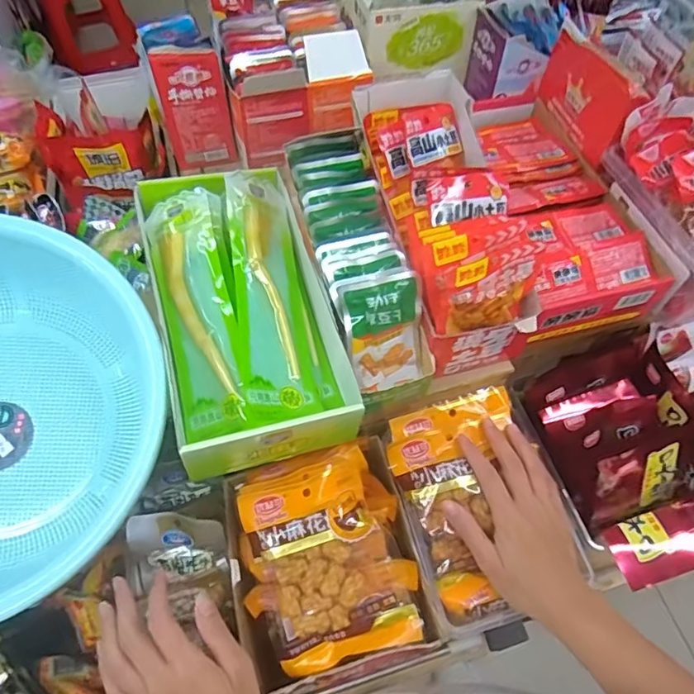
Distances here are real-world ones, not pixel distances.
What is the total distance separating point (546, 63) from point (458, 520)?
51.5cm

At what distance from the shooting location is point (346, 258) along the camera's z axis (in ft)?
1.531

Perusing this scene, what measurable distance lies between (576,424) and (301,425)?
29.1cm

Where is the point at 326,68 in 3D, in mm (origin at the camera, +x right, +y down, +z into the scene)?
(-21, -291, 559)

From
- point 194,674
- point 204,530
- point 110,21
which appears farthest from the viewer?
point 110,21

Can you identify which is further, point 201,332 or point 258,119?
point 258,119

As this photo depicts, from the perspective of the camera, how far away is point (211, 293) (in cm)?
49.6

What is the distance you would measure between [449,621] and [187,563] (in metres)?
0.241

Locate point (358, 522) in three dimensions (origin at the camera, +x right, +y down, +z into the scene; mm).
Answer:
(10, 154, 469)

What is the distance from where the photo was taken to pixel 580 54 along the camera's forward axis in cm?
55.5

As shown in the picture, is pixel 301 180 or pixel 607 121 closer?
pixel 301 180

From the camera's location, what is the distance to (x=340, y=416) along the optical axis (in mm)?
434

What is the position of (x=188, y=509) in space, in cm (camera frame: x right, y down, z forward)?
(-14.7, 15.1, 49.9)

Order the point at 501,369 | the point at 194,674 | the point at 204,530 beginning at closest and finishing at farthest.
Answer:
the point at 194,674, the point at 204,530, the point at 501,369

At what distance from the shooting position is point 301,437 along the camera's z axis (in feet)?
1.437

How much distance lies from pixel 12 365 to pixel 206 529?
9.84 inches

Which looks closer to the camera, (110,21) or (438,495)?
(438,495)

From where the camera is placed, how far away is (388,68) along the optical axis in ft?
2.129

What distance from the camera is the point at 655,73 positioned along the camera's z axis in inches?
23.08

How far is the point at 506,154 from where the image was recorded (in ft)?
2.019

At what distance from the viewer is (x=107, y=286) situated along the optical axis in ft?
1.482

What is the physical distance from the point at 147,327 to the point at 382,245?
21.3cm

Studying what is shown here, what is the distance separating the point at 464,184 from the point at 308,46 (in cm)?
22.8
